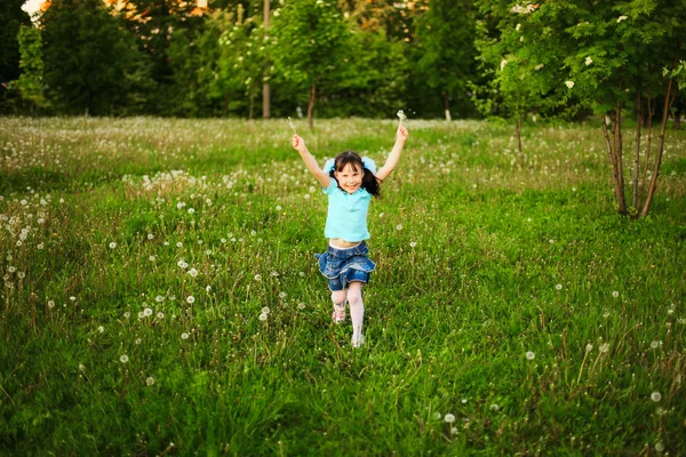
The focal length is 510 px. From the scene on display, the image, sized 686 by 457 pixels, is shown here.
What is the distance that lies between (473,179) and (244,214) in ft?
14.8

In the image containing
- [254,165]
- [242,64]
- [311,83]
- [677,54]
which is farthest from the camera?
[242,64]

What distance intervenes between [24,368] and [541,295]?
4.36 meters

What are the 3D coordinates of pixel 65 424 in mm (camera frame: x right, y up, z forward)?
(-1722, -1218, 3148)

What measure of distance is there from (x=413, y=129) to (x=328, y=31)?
180 inches

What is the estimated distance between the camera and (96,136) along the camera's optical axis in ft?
46.4

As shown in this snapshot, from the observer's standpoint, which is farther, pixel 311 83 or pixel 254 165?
pixel 311 83

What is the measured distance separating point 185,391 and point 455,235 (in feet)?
13.2

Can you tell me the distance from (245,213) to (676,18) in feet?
19.2

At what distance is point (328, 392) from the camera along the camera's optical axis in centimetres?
350

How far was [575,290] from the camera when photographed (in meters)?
4.81

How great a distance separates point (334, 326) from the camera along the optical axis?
175 inches

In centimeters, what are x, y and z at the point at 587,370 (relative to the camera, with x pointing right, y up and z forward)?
(171, -100, 355)

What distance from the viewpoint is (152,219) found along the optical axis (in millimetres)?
6488

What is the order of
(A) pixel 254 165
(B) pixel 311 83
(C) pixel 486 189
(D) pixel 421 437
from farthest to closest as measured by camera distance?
(B) pixel 311 83 → (A) pixel 254 165 → (C) pixel 486 189 → (D) pixel 421 437

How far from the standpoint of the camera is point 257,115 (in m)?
38.2

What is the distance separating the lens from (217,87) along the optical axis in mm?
33344

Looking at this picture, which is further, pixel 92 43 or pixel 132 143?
pixel 92 43

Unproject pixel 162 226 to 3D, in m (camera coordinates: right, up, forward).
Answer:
(-2.22, 0.02, 6.26)

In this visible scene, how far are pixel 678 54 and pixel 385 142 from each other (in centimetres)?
991

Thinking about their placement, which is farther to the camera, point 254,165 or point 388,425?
point 254,165

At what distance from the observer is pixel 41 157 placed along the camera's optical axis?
10.5 metres

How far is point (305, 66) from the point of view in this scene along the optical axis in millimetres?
18312
